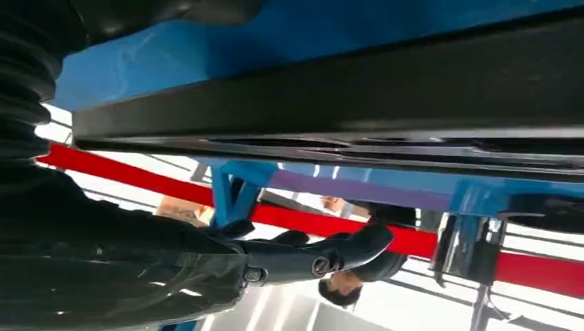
The picture puts the point at (497, 281) at a depth of 40.5 centimeters.
Looking through the camera, the point at (485, 261) is about 41.1 centimeters away.
The actual distance between the point at (497, 281) and the point at (485, 261) is close to 2.9 centimeters.
